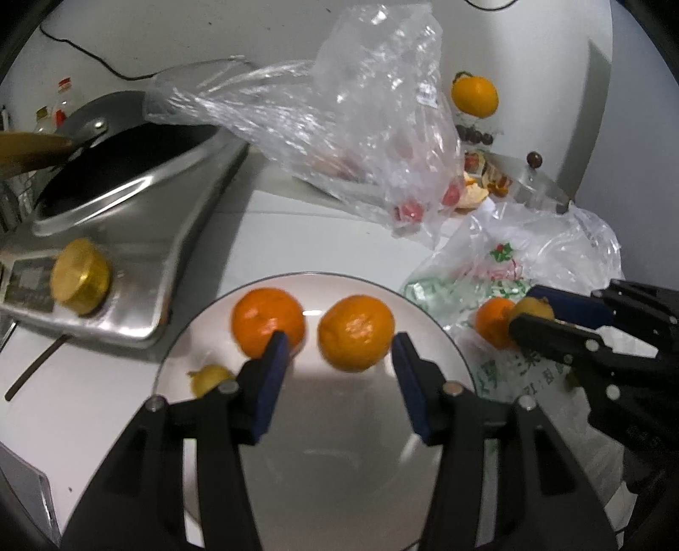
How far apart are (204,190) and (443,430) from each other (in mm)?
190

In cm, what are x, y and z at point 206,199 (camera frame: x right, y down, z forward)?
(-9.0, -5.1, 15.7)

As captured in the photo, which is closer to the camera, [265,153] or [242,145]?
[242,145]

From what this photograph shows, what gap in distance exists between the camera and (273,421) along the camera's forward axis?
12.6 cm

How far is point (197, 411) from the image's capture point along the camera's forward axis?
0.068 meters

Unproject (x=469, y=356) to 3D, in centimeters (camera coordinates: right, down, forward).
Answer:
(9.7, 6.1, 16.8)

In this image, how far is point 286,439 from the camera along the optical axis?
0.120 meters

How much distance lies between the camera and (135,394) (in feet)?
0.409

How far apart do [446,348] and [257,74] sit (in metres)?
0.391

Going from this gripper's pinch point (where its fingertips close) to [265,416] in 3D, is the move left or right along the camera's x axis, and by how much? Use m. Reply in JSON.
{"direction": "left", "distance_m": 0.023}

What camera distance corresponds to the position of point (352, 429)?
0.419 ft

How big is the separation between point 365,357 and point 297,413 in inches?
2.04

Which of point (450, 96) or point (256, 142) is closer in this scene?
point (256, 142)

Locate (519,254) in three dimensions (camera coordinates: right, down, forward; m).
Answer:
(0.174, -0.019, 0.206)

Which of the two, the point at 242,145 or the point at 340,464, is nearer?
the point at 340,464

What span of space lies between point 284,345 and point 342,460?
74 millimetres

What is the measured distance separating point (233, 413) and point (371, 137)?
0.824 feet

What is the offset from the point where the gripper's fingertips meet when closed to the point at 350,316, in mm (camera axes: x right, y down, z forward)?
(7, -13, 3)

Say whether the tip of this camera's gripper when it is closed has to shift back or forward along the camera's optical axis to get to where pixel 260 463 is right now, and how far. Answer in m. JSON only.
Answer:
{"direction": "back", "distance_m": 0.023}

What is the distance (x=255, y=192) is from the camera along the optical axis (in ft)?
1.039

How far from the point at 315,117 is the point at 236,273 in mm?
204

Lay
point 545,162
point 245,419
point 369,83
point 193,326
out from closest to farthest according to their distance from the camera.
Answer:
1. point 245,419
2. point 193,326
3. point 369,83
4. point 545,162

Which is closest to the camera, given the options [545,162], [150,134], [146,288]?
[146,288]

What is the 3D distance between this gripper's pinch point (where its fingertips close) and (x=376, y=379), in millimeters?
43

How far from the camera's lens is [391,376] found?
0.152 meters

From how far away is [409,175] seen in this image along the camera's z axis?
249mm

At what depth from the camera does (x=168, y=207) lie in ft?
0.468
